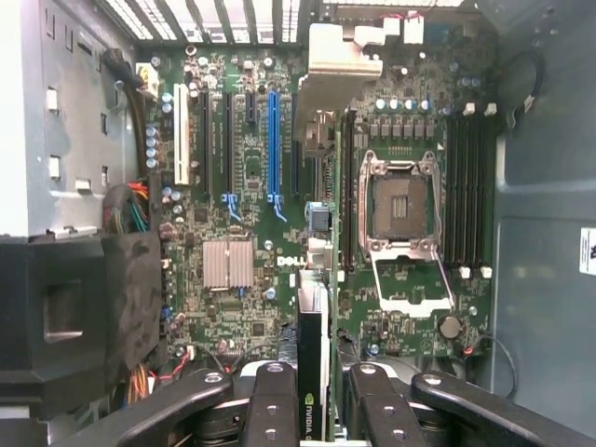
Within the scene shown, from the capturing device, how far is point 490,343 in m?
0.347

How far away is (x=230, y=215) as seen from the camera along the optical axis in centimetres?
33.4

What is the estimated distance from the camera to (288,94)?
0.331 metres

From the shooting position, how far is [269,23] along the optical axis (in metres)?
0.287

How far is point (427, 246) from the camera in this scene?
0.340m

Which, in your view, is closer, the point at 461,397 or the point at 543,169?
the point at 461,397

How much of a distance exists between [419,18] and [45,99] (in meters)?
0.282

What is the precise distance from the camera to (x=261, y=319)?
0.342 metres

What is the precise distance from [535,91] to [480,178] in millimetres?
83

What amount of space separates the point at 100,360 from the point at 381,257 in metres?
0.230

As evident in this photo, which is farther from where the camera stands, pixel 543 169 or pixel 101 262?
pixel 543 169

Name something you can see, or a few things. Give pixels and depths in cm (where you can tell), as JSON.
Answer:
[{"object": "open processor socket", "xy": [400, 209], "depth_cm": 33.9}, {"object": "motherboard", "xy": [252, 214], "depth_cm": 33.6}, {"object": "gpu", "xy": [312, 345]}]

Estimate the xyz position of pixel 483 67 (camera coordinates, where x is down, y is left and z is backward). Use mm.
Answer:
(-148, -173, -336)

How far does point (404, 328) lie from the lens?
34.8 centimetres

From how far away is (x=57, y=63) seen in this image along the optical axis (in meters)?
0.213

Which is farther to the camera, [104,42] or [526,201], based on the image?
[526,201]

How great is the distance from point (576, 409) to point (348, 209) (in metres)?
0.219

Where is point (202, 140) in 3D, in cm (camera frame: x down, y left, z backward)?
(-7.9, 8.5, -32.8)
